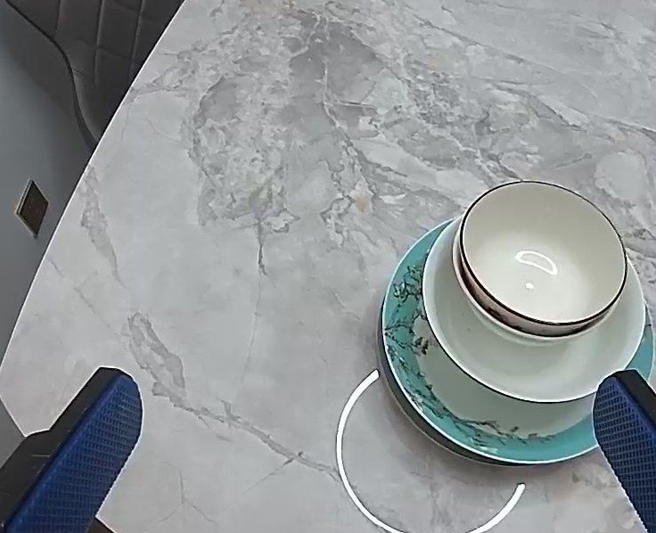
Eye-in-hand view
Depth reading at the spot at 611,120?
21.4 in

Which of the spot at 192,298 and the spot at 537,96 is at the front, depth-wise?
the spot at 192,298

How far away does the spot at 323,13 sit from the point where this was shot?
26.0 in

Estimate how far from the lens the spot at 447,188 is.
19.6 in

